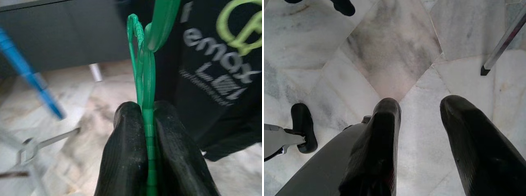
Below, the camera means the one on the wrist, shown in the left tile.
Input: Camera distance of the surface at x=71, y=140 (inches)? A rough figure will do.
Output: 35 in
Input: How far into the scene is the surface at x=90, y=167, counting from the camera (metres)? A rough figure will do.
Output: 0.78 m
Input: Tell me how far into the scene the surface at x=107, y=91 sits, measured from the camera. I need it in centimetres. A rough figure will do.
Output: 106 cm
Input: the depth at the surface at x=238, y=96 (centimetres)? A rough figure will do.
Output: 28 cm
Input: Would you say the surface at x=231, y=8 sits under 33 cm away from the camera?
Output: Yes
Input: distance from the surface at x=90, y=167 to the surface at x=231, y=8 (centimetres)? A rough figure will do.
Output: 79 cm
